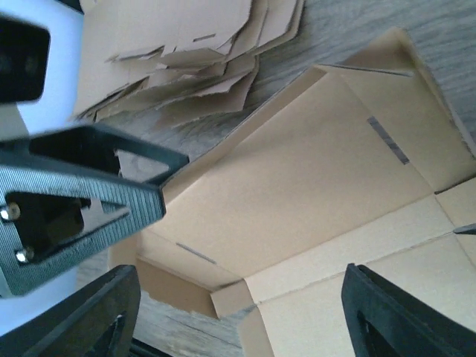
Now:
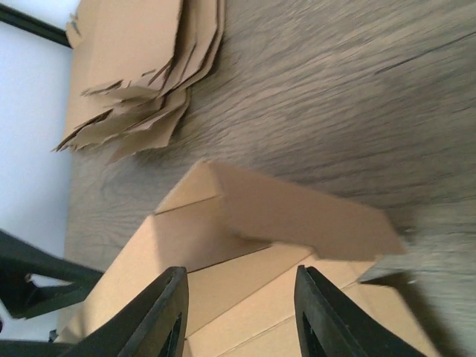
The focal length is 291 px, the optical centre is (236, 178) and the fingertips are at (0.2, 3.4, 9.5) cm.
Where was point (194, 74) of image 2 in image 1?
[279, 36]
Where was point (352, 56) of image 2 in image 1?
[474, 22]
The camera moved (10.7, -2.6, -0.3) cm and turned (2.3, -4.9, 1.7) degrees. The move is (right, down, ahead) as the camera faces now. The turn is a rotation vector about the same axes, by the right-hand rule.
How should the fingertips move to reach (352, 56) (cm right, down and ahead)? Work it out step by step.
Same point in image 1: (474, 22)
Lens distortion: small
Without the rotation = (474, 22) rotated by (-2.3, 4.9, -1.7) degrees = (508, 18)
Shift in x = 508 − 352 = 156 px
Pixels from centre = 508 − 236 = 272 px
Depth = (focal length × move right − pixels from centre × move ahead) / shift = (291 × 10.7 − 272 × (-0.3)) / 156 = (3113.7 − (-81.6)) / 156 = 3195.3 / 156 = 20.5 cm
Right of the camera = (x − centre x) × depth / focal length = (352 − 236) × 20.5 / 291 = 8.2 cm
Down from the camera = (y − centre y) × depth / focal length = (56 − 178) × 20.5 / 291 = -8.6 cm
From the fingertips = (right, down, depth) − fingertips = (8.2, -8.6, 20.5) − (0.2, 3.4, 9.5) = (8.0, -12.0, 11.0) cm
Between the fingers? no
